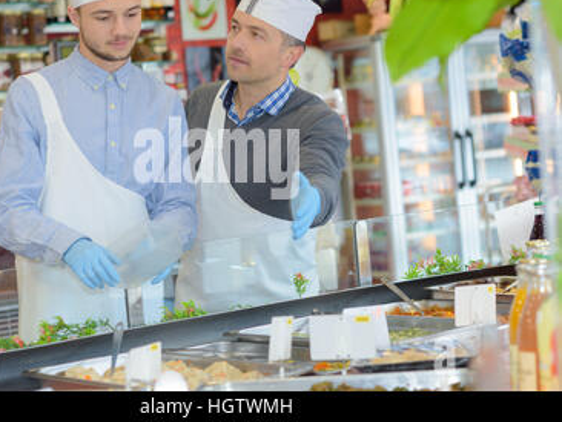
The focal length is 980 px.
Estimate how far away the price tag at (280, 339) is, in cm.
178.8
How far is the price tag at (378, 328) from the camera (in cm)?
181.5
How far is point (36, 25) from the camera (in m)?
6.812
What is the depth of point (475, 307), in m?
2.035
